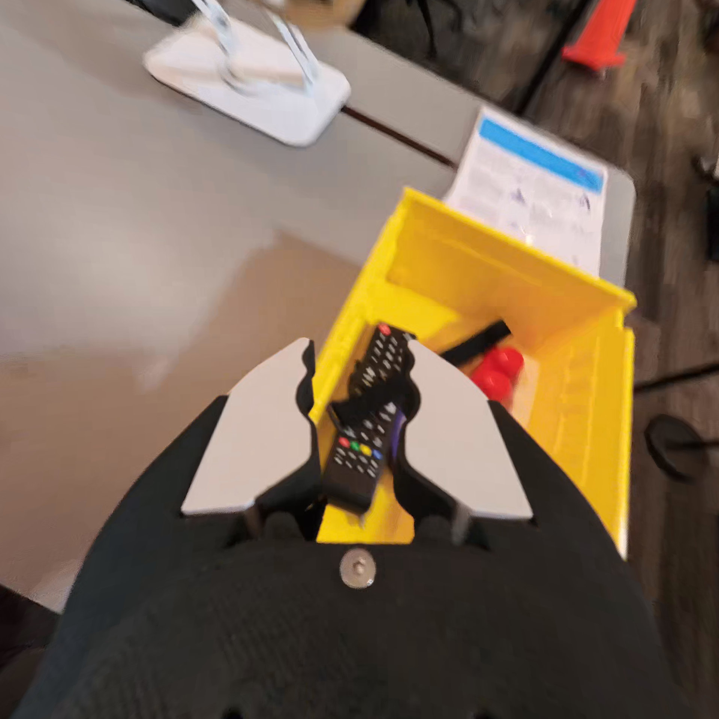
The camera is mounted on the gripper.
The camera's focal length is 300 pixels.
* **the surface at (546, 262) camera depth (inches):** 10.0
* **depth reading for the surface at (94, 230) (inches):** 11.8
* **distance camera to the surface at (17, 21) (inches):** 14.5
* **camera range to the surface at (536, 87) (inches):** 58.2
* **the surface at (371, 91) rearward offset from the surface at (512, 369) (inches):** 6.0
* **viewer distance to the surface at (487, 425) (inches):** 3.3
